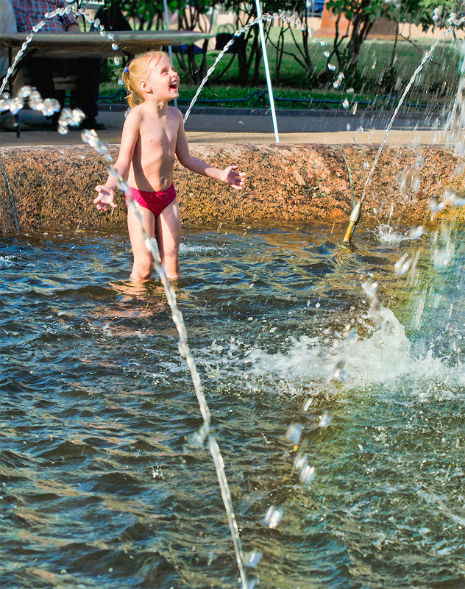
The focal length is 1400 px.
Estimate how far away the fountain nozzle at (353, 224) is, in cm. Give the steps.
Opposite edges: (360, 202), (344, 242)
Physical size ≈ 25.8 cm
Size in pixels = √((360 - 344)² + (242 - 202)²) = 43 px
Distance = focal length × physical size / size in pixels = 1400 × 25.8 / 43 = 840.0 cm
